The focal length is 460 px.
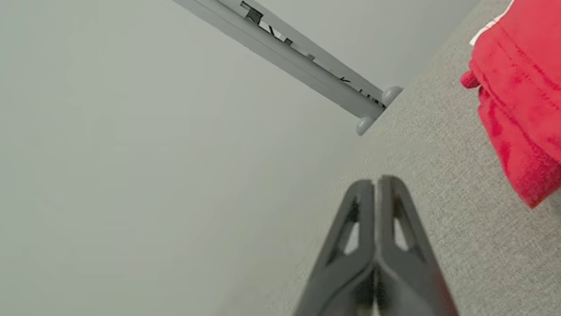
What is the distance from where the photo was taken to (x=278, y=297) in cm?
45.5

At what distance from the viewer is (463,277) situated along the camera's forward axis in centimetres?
23.8

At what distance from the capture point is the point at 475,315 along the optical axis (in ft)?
0.71

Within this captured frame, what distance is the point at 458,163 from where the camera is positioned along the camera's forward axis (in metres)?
0.29

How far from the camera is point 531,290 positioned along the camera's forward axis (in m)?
0.19

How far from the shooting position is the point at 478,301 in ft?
0.72
